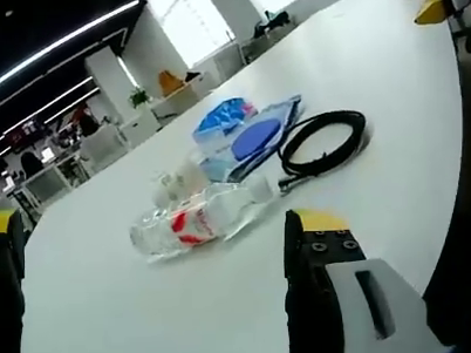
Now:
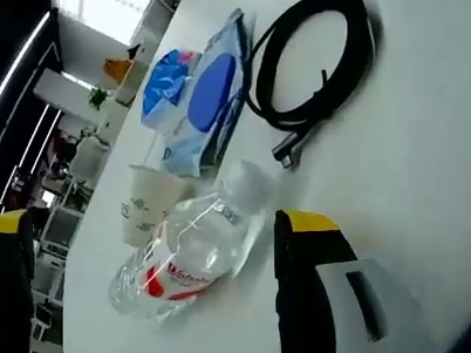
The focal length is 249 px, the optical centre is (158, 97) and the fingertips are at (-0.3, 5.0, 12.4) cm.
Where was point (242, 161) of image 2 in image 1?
[262, 176]
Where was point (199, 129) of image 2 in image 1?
[236, 157]
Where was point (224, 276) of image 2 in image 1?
[220, 237]
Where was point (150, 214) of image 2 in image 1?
[182, 190]
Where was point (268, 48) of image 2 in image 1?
[304, 129]
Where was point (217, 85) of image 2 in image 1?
[261, 136]
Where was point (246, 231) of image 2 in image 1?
[243, 215]
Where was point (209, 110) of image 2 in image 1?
[247, 148]
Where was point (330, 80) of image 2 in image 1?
[326, 157]
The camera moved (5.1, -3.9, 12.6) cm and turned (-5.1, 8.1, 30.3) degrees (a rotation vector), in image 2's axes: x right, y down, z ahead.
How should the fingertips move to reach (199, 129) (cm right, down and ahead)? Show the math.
In image 1: (236, 157)
Lens distortion: small
With the camera's turn undone = (236, 157) rotated by (5.1, -8.1, -30.3) degrees = (212, 97)
Shift in y = 97 − 129 = -32 px
Pixels from centre = 97 − 97 = 0 px
Depth = (focal length × move down − pixels from centre × move ahead) ÷ shift = (249 × (-3.9) − 0 × 12.6) ÷ (-32) = (-971.1 − 0) ÷ (-32) = -971.1 ÷ (-32) = 30.3 cm
Right of the camera ≈ 5.1 cm
Down from the camera ≈ 4.0 cm
From the fingertips = (right, down, depth) − fingertips = (5.1, 4.0, 30.3) − (-0.3, 5.0, 12.4) = (5.4, -1.0, 17.9) cm
Would the fingertips close on that exact spot? no
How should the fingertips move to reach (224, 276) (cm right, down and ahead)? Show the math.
In image 1: (220, 237)
Lens distortion: too large to triangulate
Estimated depth ≈ 14.8 cm
Right of the camera ≈ 5.0 cm
Down from the camera ≈ 13.6 cm
From the fingertips = (right, down, depth) − fingertips = (5.0, 13.6, 14.8) − (-0.3, 5.0, 12.4) = (5.3, 8.6, 2.4) cm
Would the fingertips close on that exact spot? no
